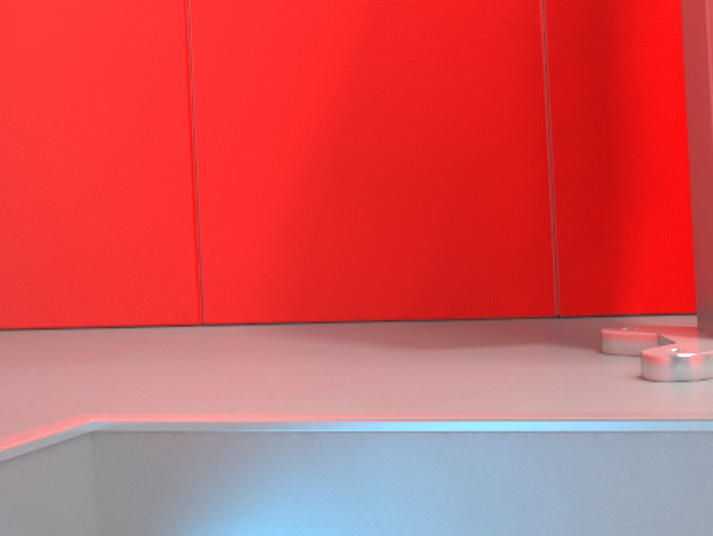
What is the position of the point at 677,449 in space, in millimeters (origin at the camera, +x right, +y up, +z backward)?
(220, -124, -961)

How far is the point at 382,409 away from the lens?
3.59ft

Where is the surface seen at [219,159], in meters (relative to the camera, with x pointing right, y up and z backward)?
(-0.19, 0.15, -1.94)

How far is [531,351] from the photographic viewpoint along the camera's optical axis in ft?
4.71

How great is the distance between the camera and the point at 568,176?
5.81ft

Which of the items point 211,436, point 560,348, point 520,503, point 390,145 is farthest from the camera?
point 390,145

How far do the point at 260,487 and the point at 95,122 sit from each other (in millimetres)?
1041

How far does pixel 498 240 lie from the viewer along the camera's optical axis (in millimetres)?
1808

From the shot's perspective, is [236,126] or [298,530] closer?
[298,530]

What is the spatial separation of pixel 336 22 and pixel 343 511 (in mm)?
962

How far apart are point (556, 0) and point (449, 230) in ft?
1.08

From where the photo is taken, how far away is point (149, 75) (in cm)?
197

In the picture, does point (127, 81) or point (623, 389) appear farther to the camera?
point (127, 81)

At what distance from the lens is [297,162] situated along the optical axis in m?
1.90

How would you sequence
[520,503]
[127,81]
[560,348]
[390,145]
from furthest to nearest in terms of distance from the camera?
[127,81] → [390,145] → [560,348] → [520,503]

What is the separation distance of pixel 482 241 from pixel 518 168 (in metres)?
0.11

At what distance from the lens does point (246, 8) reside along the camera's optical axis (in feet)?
6.27

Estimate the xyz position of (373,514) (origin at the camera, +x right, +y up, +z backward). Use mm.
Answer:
(13, -179, -1042)

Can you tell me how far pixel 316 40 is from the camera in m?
1.88

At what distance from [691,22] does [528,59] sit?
512 millimetres

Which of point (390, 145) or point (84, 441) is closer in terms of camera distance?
point (84, 441)

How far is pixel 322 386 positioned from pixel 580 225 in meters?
0.62

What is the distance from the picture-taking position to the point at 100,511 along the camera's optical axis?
1120 millimetres
